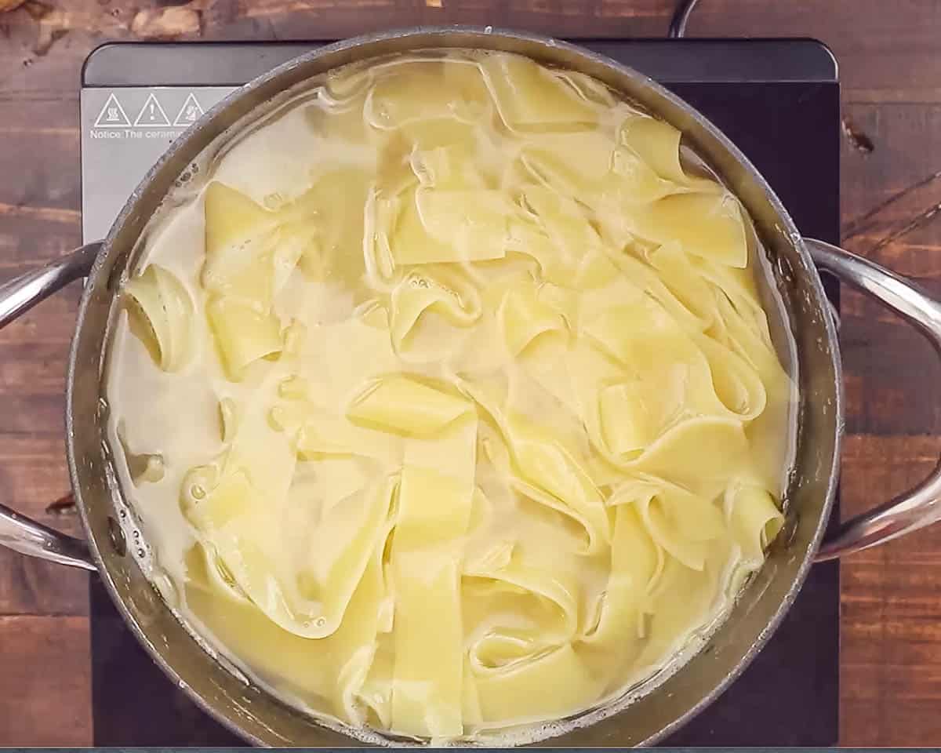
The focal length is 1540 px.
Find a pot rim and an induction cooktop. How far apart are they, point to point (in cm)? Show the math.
Pot rim: pixel (471, 41), depth ≈ 53.4 cm
Induction cooktop: pixel (706, 79), depth ≈ 58.6 cm
Gap across the image ≈ 9.0 cm
Depth gap = 58.6 - 53.4 = 5.2 cm
Total distance = √(gap across the image² + depth gap²) = √(9.0² + 5.2²) = 10.4 cm
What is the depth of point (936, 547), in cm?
64.2
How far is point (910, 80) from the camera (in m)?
0.63
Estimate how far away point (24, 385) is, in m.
0.63
